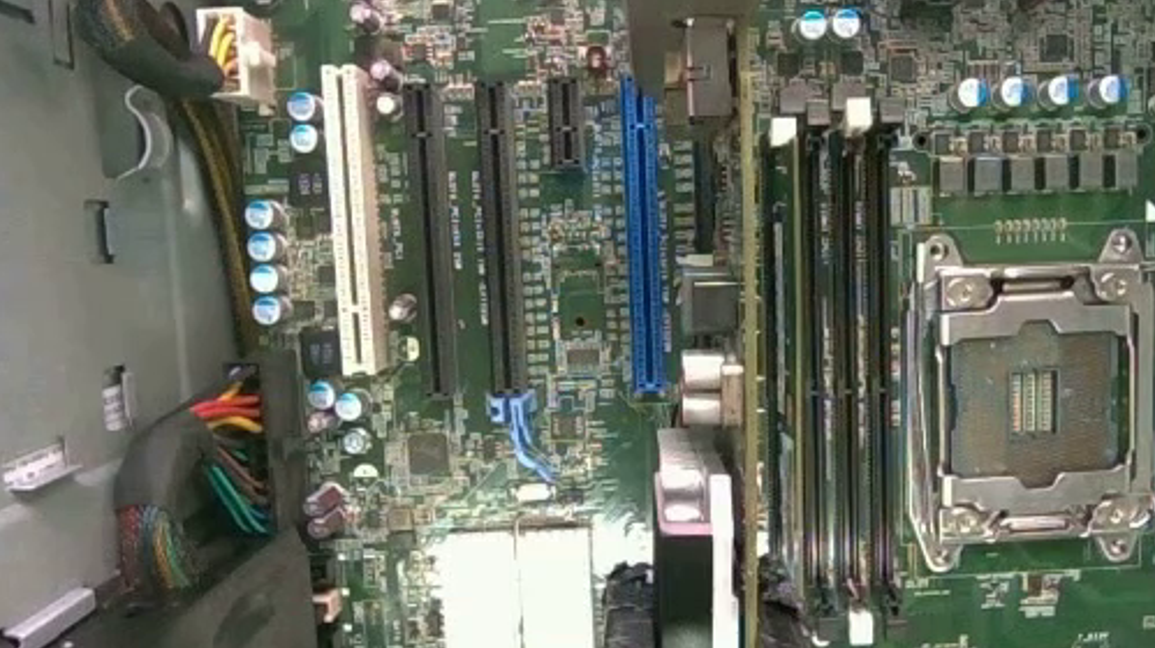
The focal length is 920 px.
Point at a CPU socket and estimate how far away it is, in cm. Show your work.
Pixel: (1031, 364)
Edges: (1028, 264), (1035, 537)
Size in the image = sqrt((1035 - 1028)**2 + (537 - 264)**2) = 273 px
True size ~ 8.3 cm
Depth = focal length * true size / size in the image = 920 * 8.3 / 273 = 28.0 cm
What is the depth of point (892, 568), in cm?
27.8
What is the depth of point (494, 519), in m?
0.275
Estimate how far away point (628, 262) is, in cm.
26.8
